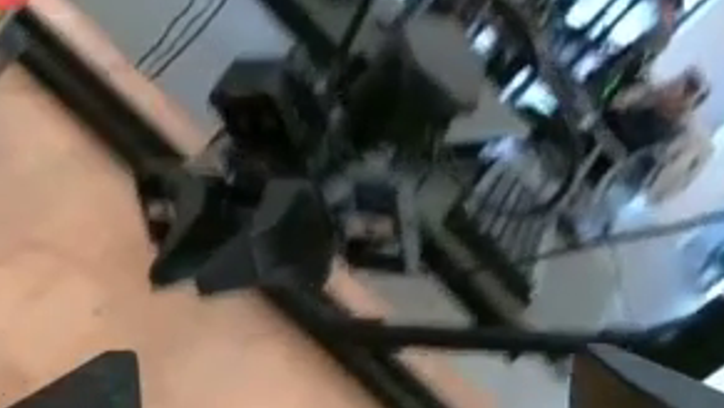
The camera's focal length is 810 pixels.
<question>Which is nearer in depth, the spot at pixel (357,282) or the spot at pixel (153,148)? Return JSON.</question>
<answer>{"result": "spot at pixel (153,148)"}</answer>
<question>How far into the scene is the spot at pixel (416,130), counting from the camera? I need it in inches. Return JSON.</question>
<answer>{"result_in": 19.2}</answer>
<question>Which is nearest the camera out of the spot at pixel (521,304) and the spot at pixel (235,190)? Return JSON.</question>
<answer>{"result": "spot at pixel (235,190)"}</answer>
